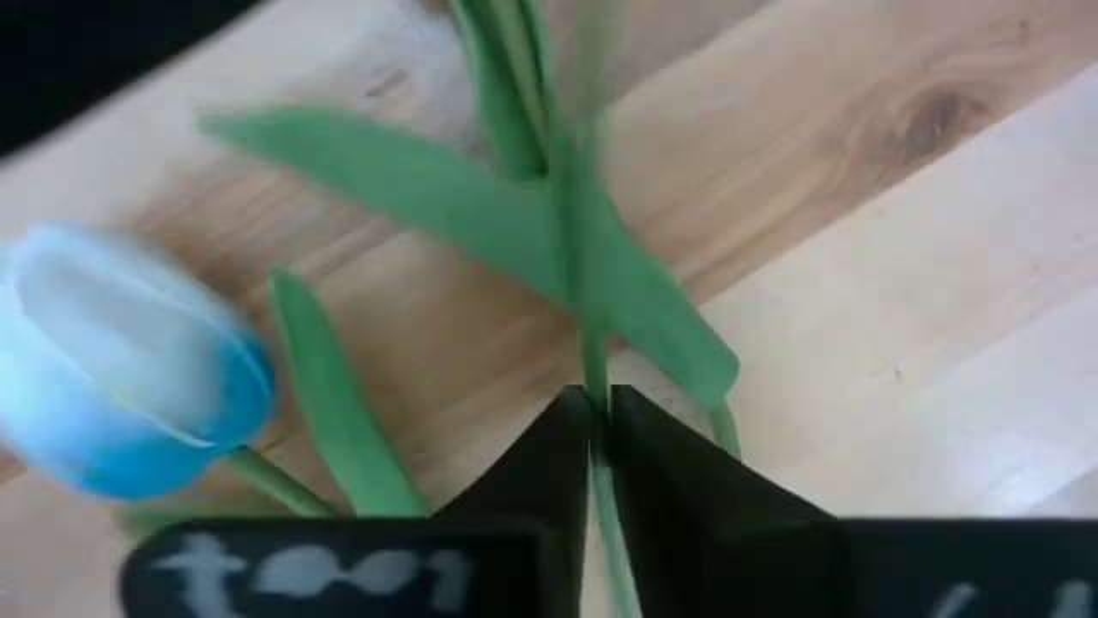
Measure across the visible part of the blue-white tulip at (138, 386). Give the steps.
Physical span ≈ 4.5 cm
Endpoints: (138, 248), (138, 500)
Span in pixels = 500 - 248 = 252 px
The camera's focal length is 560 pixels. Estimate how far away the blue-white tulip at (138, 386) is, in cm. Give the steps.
Depth = focal length × physical span / span in pixels = 560 × 4.5 / 252 = 10.0 cm
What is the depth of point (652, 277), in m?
0.113
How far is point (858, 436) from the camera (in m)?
0.126
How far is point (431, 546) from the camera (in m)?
0.034
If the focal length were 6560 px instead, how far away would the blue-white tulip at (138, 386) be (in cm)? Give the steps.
Depth = focal length × physical span / span in pixels = 6560 × 4.5 / 252 = 117.1 cm
